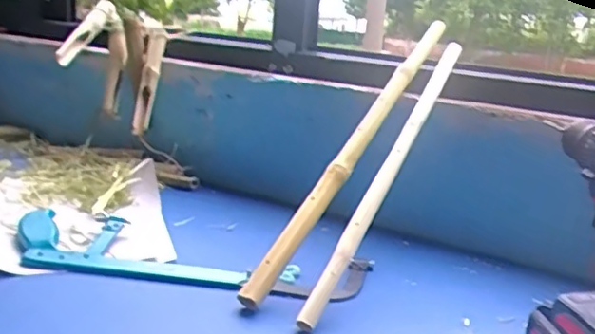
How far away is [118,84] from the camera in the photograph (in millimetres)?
1027

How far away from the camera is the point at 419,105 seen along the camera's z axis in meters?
0.790

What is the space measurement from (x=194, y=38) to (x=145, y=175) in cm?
32.2

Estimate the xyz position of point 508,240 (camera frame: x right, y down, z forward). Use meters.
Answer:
(0.282, 0.098, 0.813)

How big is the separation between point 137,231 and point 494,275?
45.2cm

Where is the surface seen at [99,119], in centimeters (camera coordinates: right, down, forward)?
(-35.5, -8.6, 109.3)

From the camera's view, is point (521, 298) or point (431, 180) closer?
point (521, 298)

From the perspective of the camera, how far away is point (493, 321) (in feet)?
2.098

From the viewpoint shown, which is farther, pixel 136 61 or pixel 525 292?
pixel 136 61

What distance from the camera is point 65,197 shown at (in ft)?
2.862

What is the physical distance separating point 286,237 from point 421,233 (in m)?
0.254

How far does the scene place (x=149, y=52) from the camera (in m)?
1.030

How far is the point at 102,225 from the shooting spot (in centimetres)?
76.8

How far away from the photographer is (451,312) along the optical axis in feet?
2.132

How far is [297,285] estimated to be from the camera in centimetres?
69.5

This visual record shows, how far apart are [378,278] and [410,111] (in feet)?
0.734

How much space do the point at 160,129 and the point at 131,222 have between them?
0.245m

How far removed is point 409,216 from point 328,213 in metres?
0.165

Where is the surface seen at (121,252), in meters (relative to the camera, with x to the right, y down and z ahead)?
(-0.211, 0.103, 0.730)

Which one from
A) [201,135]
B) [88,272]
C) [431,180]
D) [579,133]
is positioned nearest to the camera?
[579,133]

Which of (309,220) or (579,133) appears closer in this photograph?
(579,133)

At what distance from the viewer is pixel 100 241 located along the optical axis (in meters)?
0.734

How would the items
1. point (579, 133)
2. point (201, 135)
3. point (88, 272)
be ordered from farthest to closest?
1. point (201, 135)
2. point (88, 272)
3. point (579, 133)
